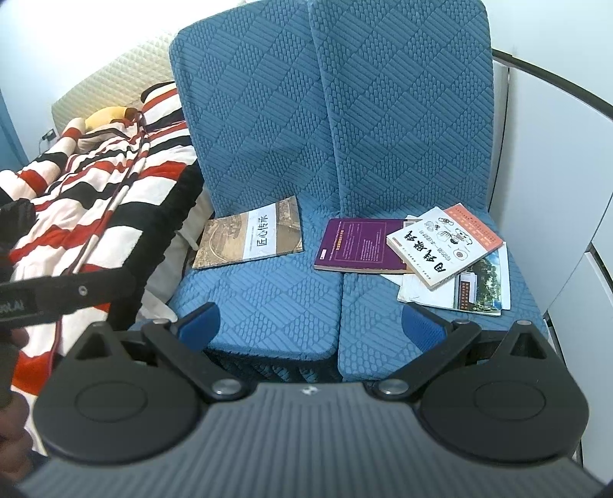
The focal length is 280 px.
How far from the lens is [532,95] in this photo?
0.396 metres

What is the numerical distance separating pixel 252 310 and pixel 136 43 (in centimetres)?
178.0

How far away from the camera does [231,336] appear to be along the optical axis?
1.598ft

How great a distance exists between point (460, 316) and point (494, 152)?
1.498 ft

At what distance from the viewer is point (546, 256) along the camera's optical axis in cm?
46.0

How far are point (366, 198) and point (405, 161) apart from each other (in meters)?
0.124

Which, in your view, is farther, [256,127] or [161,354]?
[256,127]

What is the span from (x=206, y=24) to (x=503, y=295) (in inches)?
31.90

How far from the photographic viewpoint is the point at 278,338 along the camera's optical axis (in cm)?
46.9

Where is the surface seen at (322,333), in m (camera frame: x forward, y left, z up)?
(0.464, -0.018, -0.162)

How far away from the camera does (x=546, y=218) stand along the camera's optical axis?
44.9 centimetres

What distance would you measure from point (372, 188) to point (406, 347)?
35.2 centimetres

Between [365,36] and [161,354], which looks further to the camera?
[365,36]

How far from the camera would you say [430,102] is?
1.583ft

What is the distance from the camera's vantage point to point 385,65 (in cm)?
45.4

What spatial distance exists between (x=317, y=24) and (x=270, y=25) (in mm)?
112

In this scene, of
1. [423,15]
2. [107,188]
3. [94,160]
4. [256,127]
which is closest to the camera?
[423,15]

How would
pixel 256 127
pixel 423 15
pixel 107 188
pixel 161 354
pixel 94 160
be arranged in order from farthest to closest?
pixel 94 160 → pixel 107 188 → pixel 256 127 → pixel 423 15 → pixel 161 354

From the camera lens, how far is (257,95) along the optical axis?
55.7cm

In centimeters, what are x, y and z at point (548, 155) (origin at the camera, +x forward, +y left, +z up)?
(40.4, -47.7, 16.5)

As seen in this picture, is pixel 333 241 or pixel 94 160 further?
pixel 94 160

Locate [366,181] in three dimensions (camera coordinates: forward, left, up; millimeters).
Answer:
(608, -120, 124)

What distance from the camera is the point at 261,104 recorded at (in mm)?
568
